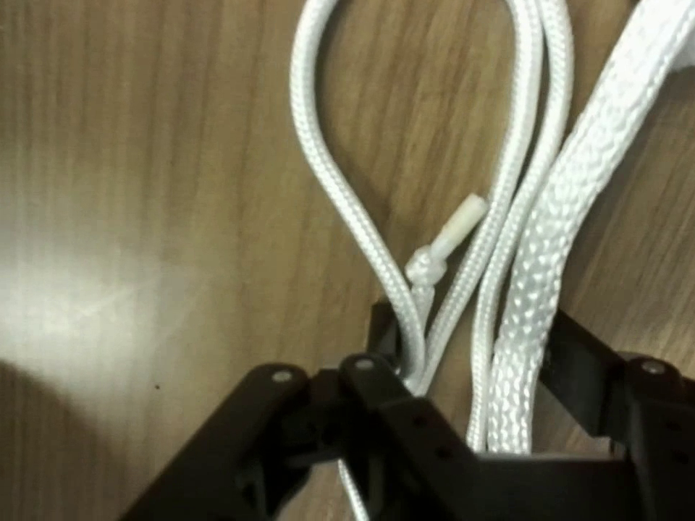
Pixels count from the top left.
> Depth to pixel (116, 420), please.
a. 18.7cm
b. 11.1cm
a.
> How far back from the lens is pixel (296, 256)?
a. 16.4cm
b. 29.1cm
a.
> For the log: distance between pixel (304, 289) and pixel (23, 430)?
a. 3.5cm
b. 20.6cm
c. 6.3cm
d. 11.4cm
d.
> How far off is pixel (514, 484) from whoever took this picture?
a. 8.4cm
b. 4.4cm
a.
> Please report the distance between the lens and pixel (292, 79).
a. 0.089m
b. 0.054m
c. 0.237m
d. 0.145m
d.
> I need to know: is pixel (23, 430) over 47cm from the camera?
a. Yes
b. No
b.
